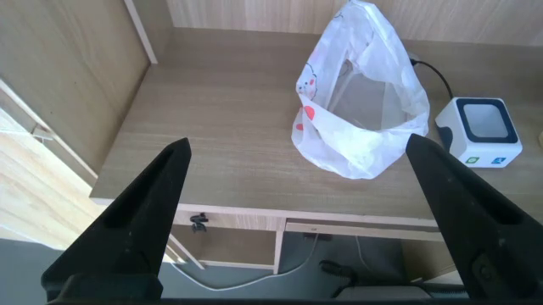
Find the distance between the white plastic shopping bag seen at <361, 93> and the camera. (Unit: inches) Tell me briefly.
Answer:
22.4 inches from the camera.
Can you estimate how far the scanner seen at <479, 127> is from the spot at <221, 267>? (Unit: inches) Tell me briefly.
Answer:
Straight line: 36.1 inches.
Can you tell how far the scanner seen at <479, 127> is from the camera? (Unit: inches) Tell me briefly.
Answer:
That's 18.1 inches.
Looking at this photo, is the spot at <249, 291> farther from the camera than the spot at <60, 63>?
Answer:
Yes
Checking: how far is the spot at <221, 267> from my camera right now? (Unit: inches) Tell me briefly.
Answer:
About 41.6 inches from the camera.
